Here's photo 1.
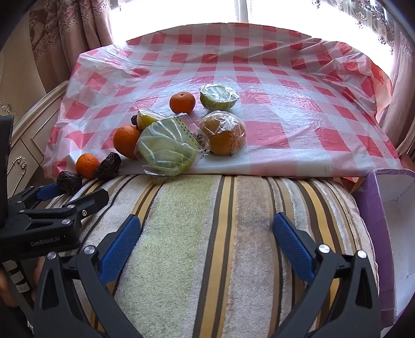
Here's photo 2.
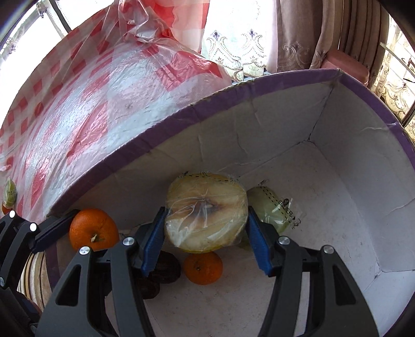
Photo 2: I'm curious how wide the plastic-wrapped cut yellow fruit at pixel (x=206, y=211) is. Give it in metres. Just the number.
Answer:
0.055
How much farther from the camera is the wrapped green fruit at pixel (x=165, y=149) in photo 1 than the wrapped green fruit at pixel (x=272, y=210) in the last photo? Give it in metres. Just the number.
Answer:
0.029
